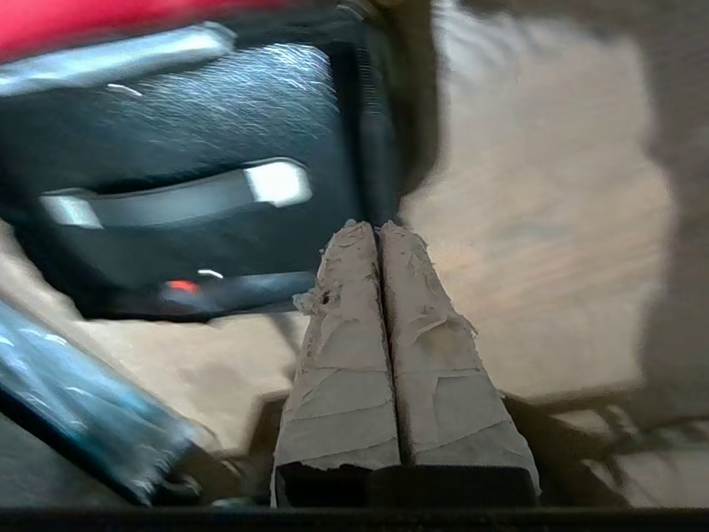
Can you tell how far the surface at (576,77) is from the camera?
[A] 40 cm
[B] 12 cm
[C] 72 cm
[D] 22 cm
A
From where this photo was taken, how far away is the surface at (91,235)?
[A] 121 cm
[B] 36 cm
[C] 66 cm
B
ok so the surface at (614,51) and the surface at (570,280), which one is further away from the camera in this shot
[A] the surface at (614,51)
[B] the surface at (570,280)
B
